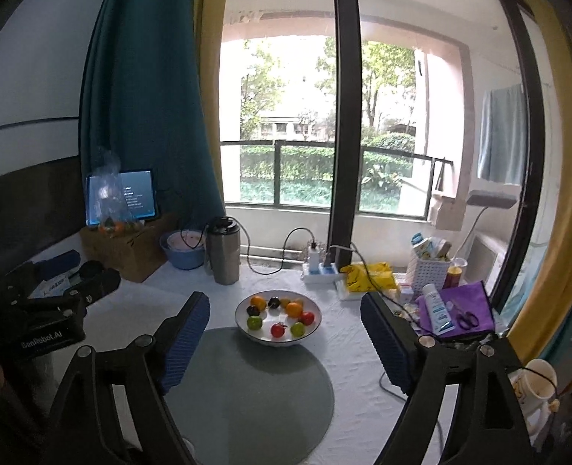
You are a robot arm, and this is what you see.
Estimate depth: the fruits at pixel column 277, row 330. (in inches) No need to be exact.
That's 16 in.

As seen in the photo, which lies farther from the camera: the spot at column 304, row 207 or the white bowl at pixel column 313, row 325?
Probably the spot at column 304, row 207.

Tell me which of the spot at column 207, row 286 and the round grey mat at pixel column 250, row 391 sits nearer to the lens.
The closer one is the round grey mat at pixel column 250, row 391.

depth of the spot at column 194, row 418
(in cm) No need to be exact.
24 cm from the camera.

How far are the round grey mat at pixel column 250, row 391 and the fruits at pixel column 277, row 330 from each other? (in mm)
About 137 mm, straight-line.

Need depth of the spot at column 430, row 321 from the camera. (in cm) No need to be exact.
Roughly 41 cm.

